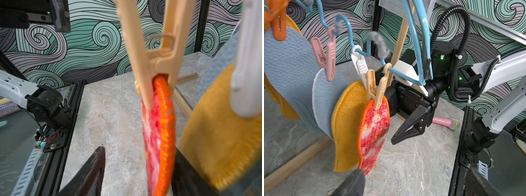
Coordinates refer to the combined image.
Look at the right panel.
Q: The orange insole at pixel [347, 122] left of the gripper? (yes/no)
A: Yes.
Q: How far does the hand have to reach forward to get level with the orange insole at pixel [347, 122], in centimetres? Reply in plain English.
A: In the pointing direction, the distance still to close between the jaws and the orange insole at pixel [347, 122] is 12.2 centimetres.
